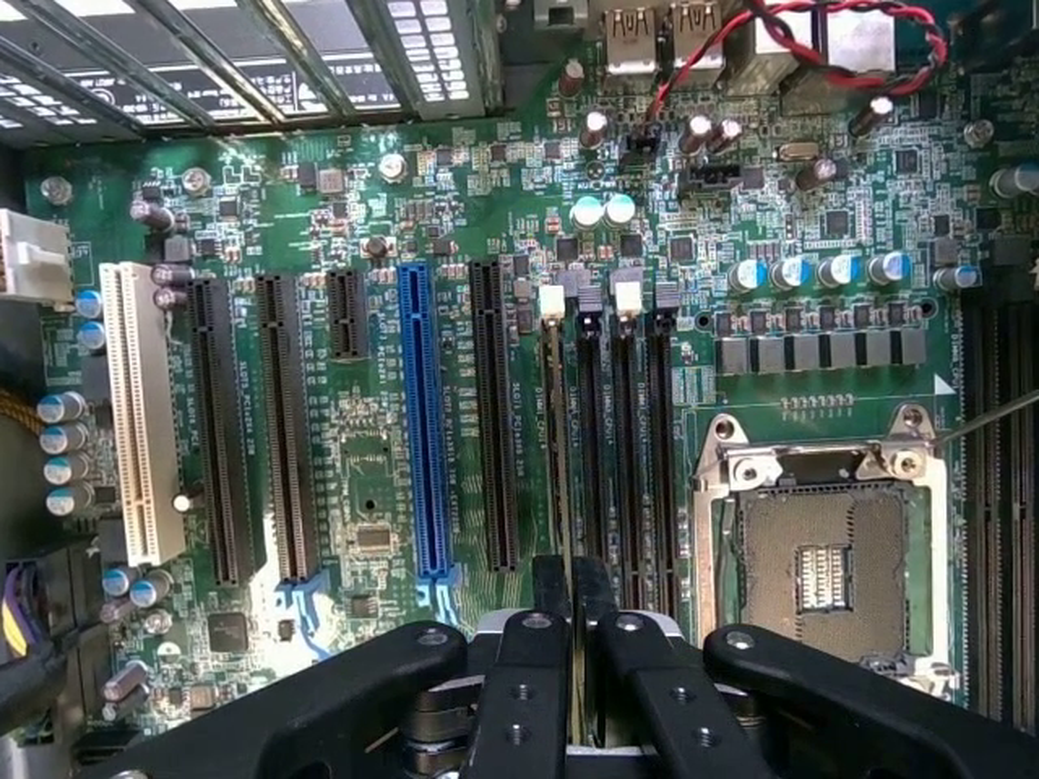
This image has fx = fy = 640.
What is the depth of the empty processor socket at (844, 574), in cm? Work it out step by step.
Real size ≈ 5.0 cm
Edges: (741, 574), (903, 574)
Size in the image = 903 - 741 = 162 px
Depth = focal length * real size / size in the image = 640 * 5.0 / 162 = 19.8 cm
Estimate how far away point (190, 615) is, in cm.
19.8
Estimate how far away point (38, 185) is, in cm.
19.0
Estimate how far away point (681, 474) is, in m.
0.19
